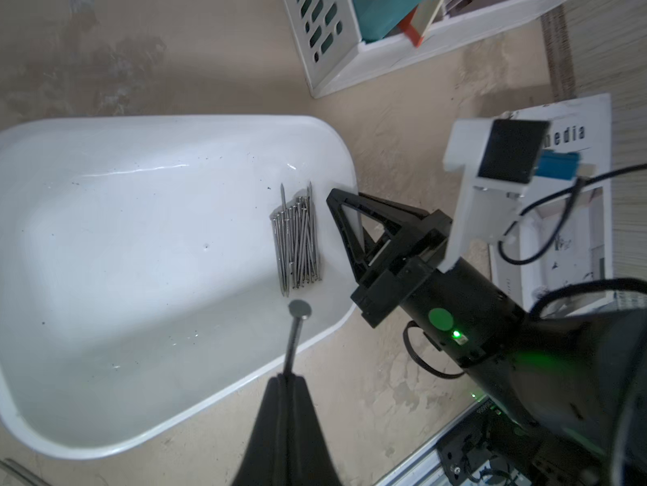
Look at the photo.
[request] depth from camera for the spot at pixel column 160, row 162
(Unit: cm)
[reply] 22.3 cm.
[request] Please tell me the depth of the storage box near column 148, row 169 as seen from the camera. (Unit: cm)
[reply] 22.0 cm.
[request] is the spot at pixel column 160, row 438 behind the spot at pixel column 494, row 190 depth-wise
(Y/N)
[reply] Y.
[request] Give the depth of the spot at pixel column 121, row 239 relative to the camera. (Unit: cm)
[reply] 21.6 cm.
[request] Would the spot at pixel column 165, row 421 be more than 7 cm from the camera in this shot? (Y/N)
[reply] Y.
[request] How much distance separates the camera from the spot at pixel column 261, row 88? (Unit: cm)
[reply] 25.6 cm.
